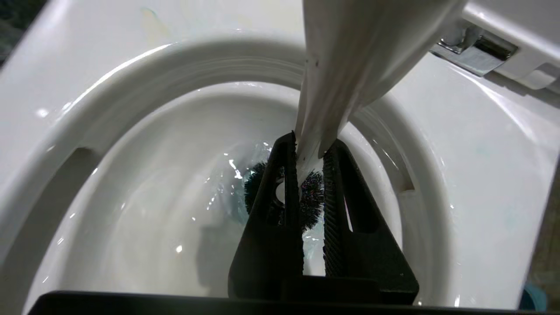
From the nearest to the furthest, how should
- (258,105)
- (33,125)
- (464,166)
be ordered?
(33,125) < (464,166) < (258,105)

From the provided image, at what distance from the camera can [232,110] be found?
0.288 meters

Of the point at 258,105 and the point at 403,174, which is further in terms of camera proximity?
the point at 258,105

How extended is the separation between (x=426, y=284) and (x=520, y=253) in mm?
71

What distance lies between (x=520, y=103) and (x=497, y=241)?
117 mm

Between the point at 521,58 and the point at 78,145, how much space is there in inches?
12.95

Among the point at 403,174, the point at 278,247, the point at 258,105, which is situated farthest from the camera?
the point at 258,105

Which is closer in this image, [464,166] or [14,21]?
[464,166]

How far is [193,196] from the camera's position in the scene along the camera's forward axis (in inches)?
12.51

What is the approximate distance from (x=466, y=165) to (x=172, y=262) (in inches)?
11.62

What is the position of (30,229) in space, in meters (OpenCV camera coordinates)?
(-0.166, 0.048, 0.184)

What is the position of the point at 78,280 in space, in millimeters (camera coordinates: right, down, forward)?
(-168, 103, 231)

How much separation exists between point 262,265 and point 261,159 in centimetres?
28.5

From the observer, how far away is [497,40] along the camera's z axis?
8.05 inches

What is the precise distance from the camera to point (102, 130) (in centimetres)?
21.1

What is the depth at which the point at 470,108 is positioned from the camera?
8.87 inches

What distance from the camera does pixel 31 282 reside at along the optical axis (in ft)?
0.649

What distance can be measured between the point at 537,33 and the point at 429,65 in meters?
0.067

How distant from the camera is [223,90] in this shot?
0.267 meters

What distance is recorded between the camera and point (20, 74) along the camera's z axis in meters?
0.179

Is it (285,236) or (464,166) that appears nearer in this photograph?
(285,236)

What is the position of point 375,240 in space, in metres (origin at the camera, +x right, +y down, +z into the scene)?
(0.027, 0.024, 0.079)

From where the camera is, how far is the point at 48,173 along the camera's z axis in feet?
0.603
